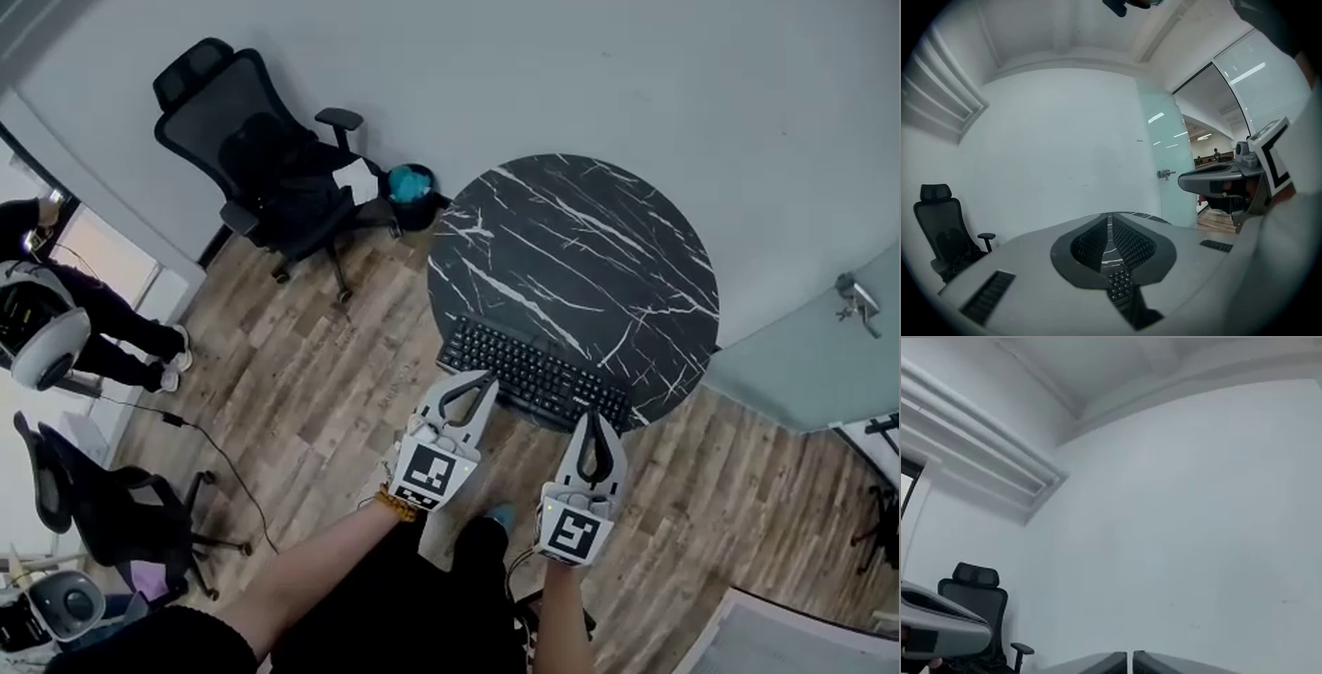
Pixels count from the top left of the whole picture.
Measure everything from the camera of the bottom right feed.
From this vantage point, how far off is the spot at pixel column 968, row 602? Its depth is about 116.9 centimetres.
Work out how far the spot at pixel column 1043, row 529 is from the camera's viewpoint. Approximately 171.7 centimetres.
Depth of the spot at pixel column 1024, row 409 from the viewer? 217.7 centimetres or so.
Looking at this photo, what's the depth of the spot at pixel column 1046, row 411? 240.6 centimetres.
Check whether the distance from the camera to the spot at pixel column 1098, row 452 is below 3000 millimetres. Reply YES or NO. YES
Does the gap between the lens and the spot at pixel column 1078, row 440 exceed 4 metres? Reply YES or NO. NO
